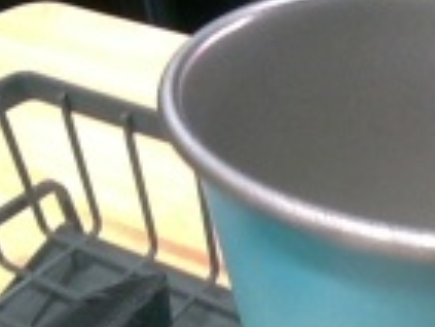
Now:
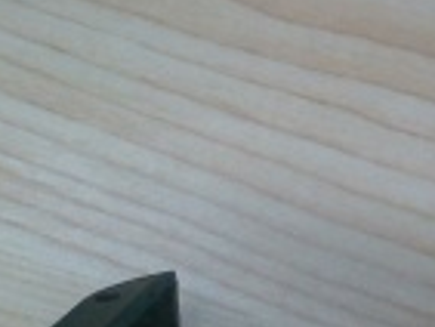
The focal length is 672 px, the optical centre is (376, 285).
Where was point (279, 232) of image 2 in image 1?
out of view
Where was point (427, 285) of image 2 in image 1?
out of view
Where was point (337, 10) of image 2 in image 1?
out of view
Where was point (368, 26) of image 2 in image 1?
out of view
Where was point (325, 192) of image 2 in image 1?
out of view
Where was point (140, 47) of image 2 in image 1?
out of view
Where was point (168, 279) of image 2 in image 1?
on the gripper
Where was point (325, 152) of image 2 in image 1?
out of view
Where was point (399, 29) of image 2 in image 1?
out of view
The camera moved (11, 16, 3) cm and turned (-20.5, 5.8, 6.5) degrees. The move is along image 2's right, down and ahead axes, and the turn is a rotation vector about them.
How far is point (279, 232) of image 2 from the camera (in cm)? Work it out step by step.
In image 1: out of view, so can't triangulate
Estimated depth ≈ 11.9 cm
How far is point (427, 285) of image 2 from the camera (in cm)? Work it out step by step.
In image 1: out of view, so can't triangulate
Estimated depth ≈ 11.5 cm
